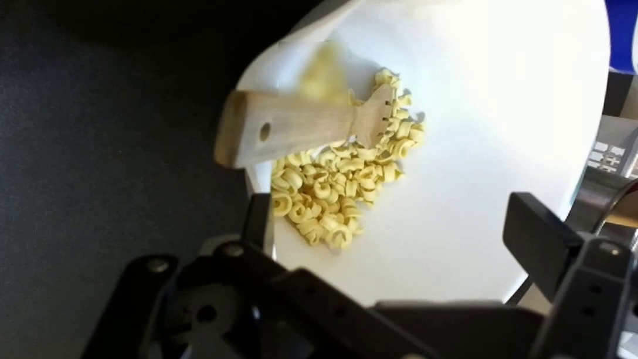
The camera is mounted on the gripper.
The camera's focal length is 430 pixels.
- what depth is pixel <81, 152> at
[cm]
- 28.0 cm
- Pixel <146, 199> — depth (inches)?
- 12.5 in
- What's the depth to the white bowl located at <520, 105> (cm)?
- 36.1 cm
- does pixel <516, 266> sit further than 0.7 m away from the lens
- nope
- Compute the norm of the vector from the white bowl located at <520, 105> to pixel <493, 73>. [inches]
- 1.4 in
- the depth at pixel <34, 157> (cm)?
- 26.6 cm
